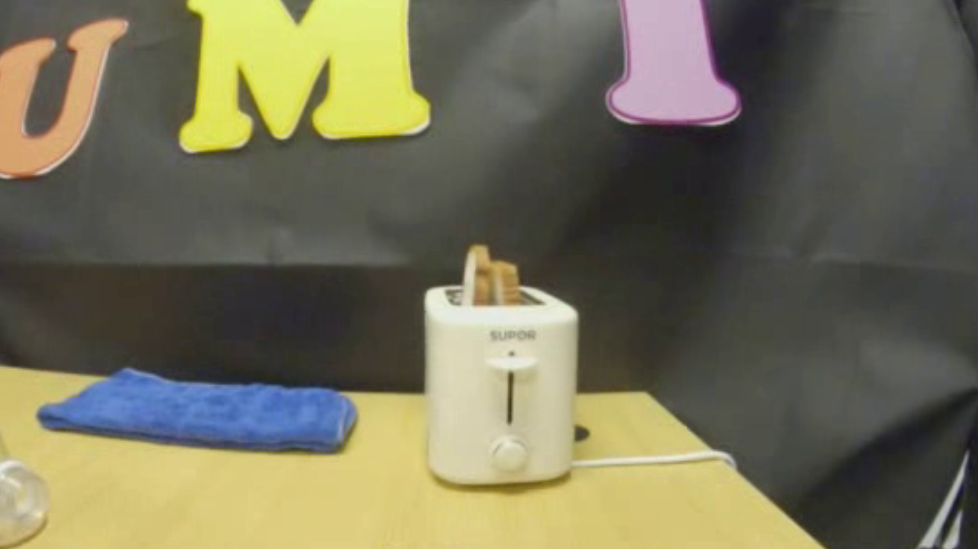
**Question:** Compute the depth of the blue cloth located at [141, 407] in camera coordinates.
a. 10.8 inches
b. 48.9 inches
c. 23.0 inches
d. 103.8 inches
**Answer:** c

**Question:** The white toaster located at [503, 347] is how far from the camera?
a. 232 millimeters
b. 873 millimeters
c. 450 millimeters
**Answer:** c

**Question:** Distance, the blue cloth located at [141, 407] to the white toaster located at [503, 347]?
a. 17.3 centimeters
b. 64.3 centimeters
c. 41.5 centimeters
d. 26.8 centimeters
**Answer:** c

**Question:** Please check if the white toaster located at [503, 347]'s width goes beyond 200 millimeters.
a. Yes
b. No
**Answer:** b

